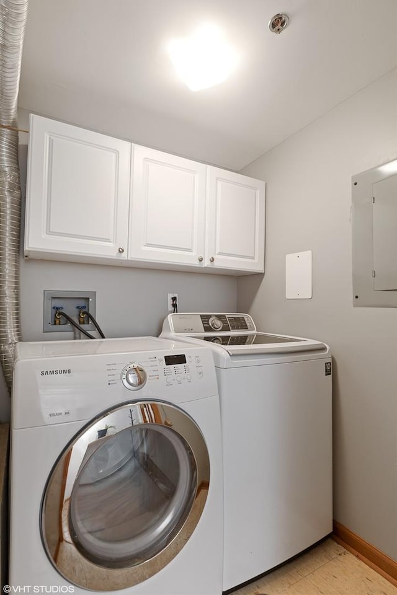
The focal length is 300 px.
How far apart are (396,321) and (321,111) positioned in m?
1.23

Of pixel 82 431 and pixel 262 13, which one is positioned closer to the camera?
pixel 82 431

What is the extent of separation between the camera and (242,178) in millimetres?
2061

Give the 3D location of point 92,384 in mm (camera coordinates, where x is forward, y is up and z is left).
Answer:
(994, -290, 354)

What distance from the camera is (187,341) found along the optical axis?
1.58 m

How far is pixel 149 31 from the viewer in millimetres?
1223

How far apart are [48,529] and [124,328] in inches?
46.0

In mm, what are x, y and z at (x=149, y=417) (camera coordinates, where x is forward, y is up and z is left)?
(1050, -422, 173)

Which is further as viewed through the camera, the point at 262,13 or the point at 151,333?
the point at 151,333

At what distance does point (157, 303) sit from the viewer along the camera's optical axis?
2.09 metres

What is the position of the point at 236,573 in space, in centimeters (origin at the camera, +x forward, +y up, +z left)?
(125, -115, -16)

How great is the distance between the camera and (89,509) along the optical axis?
101 cm

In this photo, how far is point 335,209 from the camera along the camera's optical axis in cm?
165

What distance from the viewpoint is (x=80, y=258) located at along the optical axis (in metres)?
1.66

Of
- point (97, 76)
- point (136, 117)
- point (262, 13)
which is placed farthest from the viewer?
point (136, 117)

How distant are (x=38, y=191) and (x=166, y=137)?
953mm

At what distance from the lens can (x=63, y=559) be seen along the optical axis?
0.92 metres

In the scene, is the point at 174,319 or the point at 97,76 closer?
the point at 97,76

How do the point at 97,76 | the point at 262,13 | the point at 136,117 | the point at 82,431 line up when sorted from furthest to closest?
the point at 136,117 > the point at 97,76 > the point at 262,13 > the point at 82,431

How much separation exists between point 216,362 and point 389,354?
31.7 inches

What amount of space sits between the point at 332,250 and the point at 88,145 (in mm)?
1432

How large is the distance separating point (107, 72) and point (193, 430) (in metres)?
1.67

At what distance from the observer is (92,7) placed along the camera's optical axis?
1.12m
